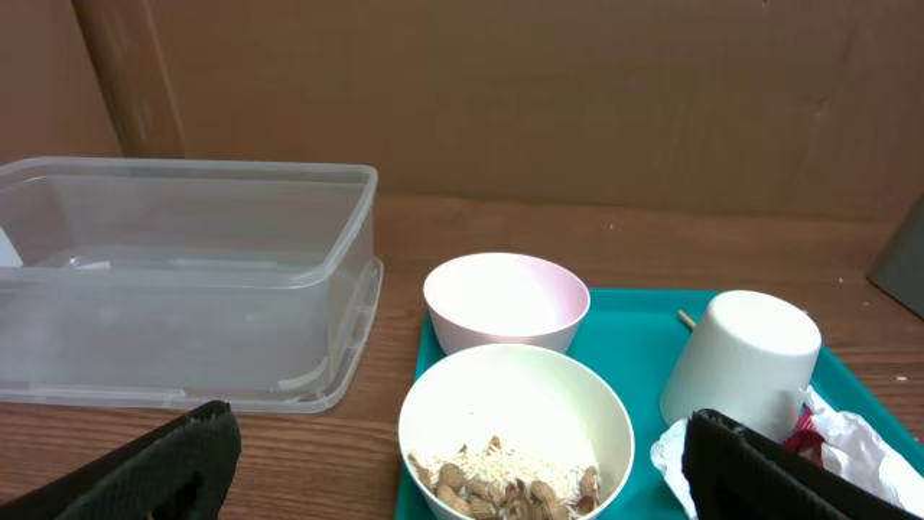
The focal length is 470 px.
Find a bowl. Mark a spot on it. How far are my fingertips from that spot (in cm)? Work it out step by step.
Where the fingertips would meet: pixel (459, 427), depth ≈ 9.5 cm
Bowl: pixel (514, 392), depth ≈ 29.0 cm
Forward = object depth − fingertip depth = 29.0 − 9.5 = 19.5 cm
Right of the fingertips ≈ 3.2 cm
Down from the fingertips ≈ 4.7 cm
Straight-line distance = √(forward² + right² + down²) = √(19.5² + 3.2² + 4.7²) = 20.3 cm
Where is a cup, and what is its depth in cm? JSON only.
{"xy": [745, 363], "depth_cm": 25.4}
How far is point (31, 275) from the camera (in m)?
0.265
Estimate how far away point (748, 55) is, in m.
0.508
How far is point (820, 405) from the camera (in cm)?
24.3
